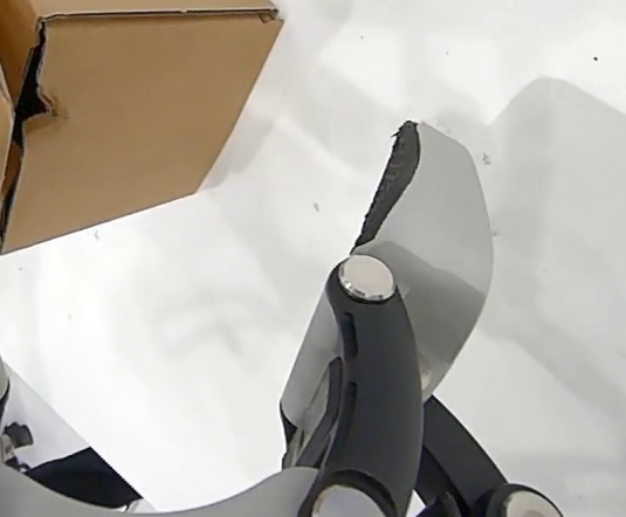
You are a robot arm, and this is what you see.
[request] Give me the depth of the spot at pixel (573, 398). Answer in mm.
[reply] 150 millimeters
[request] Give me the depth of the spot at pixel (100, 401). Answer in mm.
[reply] 330 millimeters
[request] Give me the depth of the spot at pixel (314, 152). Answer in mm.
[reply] 171 millimeters
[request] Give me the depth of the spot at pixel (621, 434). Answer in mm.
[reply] 145 millimeters
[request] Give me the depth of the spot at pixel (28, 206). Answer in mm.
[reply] 146 millimeters
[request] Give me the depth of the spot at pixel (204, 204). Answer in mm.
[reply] 211 millimeters
